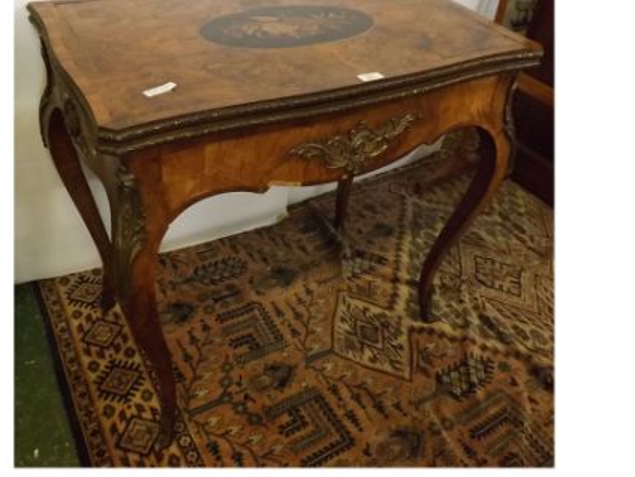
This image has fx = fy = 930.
How far off is the hinged table top @ (262, 48) from whoever took this picture?
[A] 1.09 m
[B] 1.61 m
=> [B] 1.61 m
